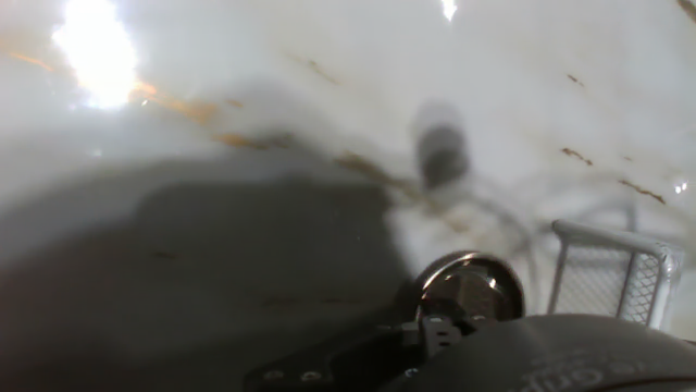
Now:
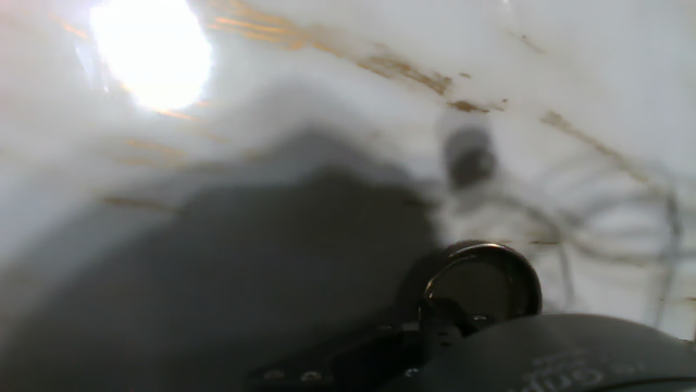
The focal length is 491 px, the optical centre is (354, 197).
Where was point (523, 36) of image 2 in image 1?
[311, 63]
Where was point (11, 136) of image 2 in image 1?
out of view
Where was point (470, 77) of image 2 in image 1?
[241, 107]
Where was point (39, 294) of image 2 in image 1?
out of view
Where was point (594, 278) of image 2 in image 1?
hidden
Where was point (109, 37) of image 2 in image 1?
out of view
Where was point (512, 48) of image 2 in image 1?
[297, 76]
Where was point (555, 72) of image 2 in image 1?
[352, 106]
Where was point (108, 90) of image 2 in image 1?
out of view
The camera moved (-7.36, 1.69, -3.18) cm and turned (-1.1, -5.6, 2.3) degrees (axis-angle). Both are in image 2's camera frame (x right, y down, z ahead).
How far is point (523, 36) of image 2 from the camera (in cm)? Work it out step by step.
Match in image 1: (311, 63)
Lens distortion: small
Without the rotation = (311, 63) rotated by (1.1, 5.6, -2.3) degrees = (353, 54)
Disparity in x = 353 - 523 = -170 px
Pixels from centre = 353 - 354 = -1 px
Depth = (focal length * move right - pixels from centre * move ahead) / disparity = (491 * (-7.36) - (-1) * (-3.18)) / (-170) = (-3613.76 - 3.18) / (-170) = -3616.94 / (-170) = 21.3 cm
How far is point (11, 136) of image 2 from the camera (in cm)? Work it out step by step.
Match in image 1: out of view, so can't triangulate
Estimated depth ≈ 16.4 cm
